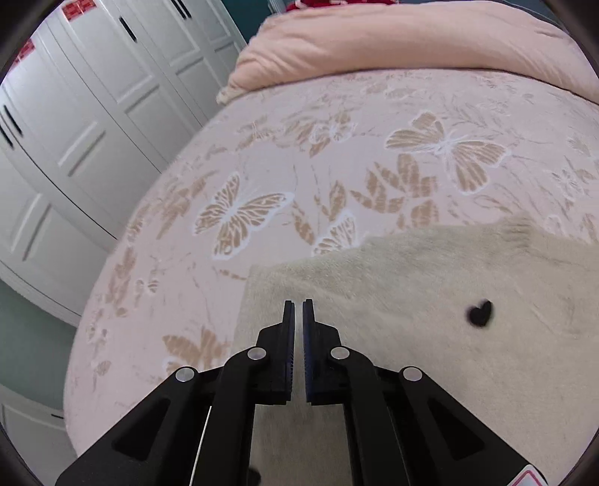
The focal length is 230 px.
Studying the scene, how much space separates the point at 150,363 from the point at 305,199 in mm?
242

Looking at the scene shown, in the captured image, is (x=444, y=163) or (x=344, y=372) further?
(x=444, y=163)

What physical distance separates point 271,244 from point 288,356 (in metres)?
0.141

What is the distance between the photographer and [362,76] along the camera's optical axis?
39.5 cm

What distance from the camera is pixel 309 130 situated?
1.017ft

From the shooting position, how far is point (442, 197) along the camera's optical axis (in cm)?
17.5

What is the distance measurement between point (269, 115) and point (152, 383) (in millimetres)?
472

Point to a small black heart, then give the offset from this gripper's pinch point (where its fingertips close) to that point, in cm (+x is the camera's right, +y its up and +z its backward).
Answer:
[480, 313], offset (11.1, -0.3, 2.0)

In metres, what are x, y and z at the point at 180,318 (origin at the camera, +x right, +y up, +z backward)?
(-0.122, -0.068, -0.205)

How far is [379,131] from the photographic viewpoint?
10.05 inches

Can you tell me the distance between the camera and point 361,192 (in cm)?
21.1

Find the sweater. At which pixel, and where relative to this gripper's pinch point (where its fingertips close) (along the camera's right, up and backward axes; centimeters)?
[411,299], offset (6.9, 0.6, -0.4)

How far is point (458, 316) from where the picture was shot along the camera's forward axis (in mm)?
116

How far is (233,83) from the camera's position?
21.81 inches

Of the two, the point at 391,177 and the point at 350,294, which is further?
the point at 391,177

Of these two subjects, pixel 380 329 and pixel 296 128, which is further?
pixel 296 128

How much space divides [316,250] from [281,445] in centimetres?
15.3

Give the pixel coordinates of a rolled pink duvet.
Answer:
[411, 37]

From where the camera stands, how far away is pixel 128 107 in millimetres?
706

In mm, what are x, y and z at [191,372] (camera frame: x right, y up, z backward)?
(-38, -42, -66)
